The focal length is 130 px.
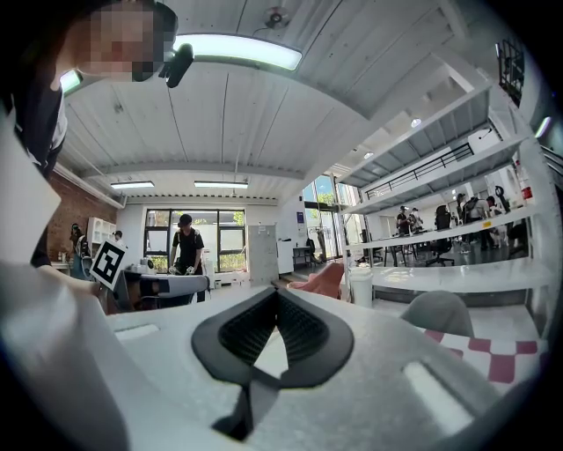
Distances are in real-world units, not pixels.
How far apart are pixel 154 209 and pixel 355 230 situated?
30.251ft

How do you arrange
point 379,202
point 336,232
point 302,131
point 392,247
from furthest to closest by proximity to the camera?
point 336,232 → point 392,247 → point 302,131 → point 379,202

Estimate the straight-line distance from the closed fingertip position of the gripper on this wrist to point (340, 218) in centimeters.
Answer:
164.5

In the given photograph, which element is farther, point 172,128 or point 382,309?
point 172,128

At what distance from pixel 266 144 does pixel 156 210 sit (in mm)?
4443

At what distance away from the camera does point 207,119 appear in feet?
4.980

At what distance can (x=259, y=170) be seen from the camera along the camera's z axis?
2853 millimetres

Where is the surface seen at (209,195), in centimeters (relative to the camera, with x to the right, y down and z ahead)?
(-230.6, -88.6, 415.2)

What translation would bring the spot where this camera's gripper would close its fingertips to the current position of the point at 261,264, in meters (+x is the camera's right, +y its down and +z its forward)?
(-0.496, 1.238, 3.809)

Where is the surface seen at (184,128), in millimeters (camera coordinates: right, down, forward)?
(-1459, -1463, 1550)

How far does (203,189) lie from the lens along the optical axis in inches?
144.48

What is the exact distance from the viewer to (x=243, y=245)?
453.7cm

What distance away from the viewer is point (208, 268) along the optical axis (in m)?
3.562

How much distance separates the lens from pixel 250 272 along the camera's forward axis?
374.6cm

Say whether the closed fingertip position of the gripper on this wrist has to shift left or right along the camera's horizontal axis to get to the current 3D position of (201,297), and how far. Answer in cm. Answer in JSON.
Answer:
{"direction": "left", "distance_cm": 130.8}

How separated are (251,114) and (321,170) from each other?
181.0 cm

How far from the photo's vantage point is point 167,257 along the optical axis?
360.0 centimetres

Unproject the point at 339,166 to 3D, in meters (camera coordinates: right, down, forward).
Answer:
(3.328, -3.026, 6.590)

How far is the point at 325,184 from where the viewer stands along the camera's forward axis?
676.5 cm

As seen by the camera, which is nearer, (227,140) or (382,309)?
(382,309)

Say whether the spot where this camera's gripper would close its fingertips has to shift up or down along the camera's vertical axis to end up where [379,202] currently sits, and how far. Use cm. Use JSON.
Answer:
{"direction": "up", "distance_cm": 25.8}

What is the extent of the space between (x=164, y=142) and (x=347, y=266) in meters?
3.415

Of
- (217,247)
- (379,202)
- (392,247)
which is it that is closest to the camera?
(379,202)

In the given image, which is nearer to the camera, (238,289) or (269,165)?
(269,165)

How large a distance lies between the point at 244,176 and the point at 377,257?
5.003 metres

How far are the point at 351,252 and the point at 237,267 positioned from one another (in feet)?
17.985

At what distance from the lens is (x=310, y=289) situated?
1550 mm
